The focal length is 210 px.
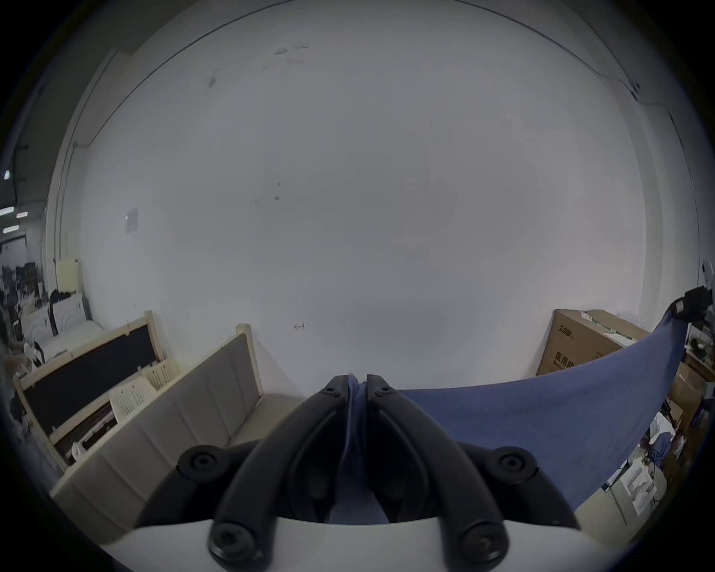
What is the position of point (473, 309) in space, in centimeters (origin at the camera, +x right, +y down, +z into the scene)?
(49.4, 10.0, 80.9)

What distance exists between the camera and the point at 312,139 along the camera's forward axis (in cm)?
72.3

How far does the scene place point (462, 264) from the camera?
0.779 meters

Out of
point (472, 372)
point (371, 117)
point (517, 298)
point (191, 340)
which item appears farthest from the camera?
point (191, 340)

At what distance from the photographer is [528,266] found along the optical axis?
746 millimetres

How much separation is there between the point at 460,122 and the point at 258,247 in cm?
102.0

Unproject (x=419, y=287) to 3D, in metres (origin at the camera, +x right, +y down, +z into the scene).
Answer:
(0.246, 0.005, 0.813)

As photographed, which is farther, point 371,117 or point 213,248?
point 213,248

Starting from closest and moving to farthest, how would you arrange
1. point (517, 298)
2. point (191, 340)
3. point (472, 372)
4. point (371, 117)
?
point (371, 117) < point (517, 298) < point (472, 372) < point (191, 340)

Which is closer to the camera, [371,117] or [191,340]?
[371,117]

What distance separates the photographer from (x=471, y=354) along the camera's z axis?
0.848m

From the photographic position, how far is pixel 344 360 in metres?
0.901

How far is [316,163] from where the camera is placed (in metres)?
0.746

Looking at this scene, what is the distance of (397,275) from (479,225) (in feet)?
1.305

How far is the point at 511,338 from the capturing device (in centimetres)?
81.8

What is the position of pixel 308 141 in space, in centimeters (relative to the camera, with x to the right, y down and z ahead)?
(-20.3, -59.6, 72.6)

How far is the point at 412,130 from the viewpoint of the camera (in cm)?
68.5

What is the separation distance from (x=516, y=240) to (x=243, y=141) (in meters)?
1.288

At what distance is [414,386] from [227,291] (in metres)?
0.990

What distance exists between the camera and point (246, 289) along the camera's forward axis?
2.862ft

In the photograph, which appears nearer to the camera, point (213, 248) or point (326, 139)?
point (326, 139)

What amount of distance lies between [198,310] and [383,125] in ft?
4.085

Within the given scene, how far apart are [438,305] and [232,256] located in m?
0.924
